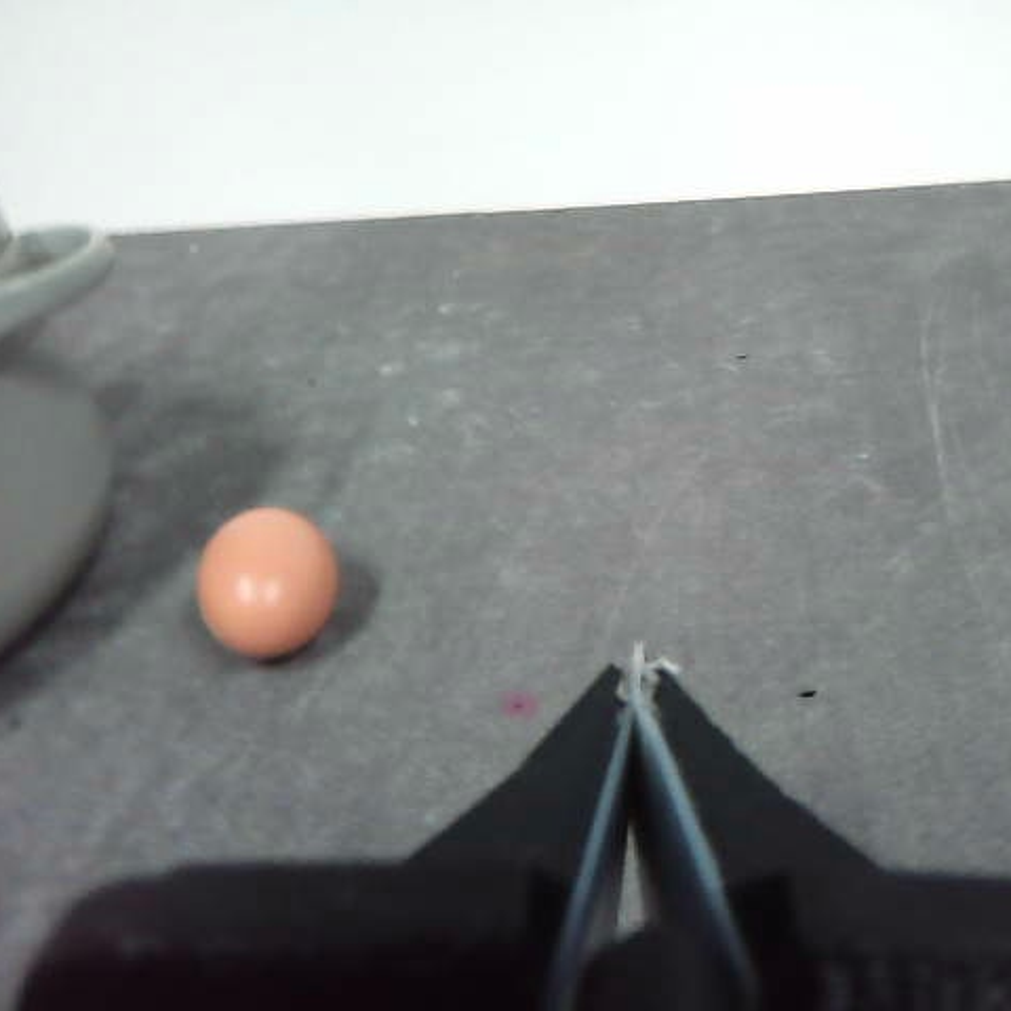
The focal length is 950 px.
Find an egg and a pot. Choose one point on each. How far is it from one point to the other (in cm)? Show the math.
Egg: at (266, 584), depth ≈ 29.8 cm
Pot: at (17, 485), depth ≈ 30.0 cm
Difference in the image plane ≈ 8.4 cm
Depth difference = 30.0 - 29.8 = 0.2 cm
Straight-line distance = √(difference in the image plane² + depth difference²) = √(8.4² + 0.2²) = 8.4 cm
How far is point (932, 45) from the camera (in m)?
0.656
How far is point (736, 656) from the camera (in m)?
0.304
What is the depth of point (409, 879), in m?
0.057
